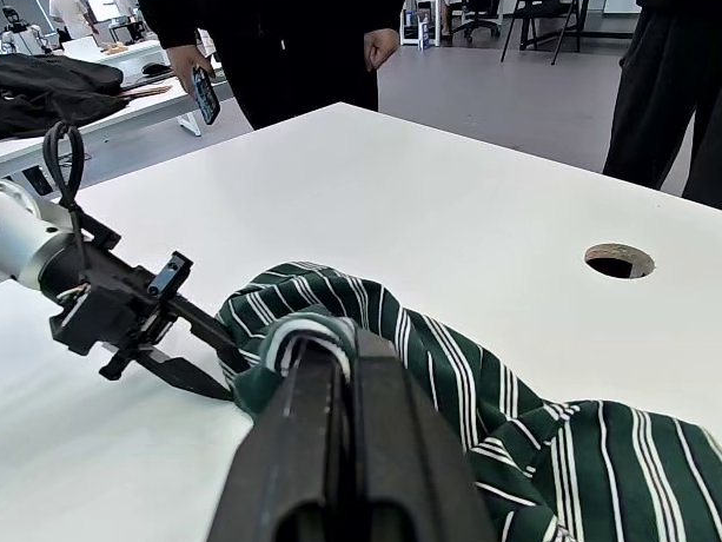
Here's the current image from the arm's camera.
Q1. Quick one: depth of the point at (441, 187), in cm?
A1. About 45.1cm.

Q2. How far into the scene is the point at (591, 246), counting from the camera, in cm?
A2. 33.2cm from the camera.

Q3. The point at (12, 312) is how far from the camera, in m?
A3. 0.384m.

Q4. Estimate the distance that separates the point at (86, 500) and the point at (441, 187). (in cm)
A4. 43.9cm or so.

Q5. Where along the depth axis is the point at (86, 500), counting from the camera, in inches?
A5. The camera is 8.6in from the point at (86, 500).

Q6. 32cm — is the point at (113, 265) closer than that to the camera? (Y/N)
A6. Y.

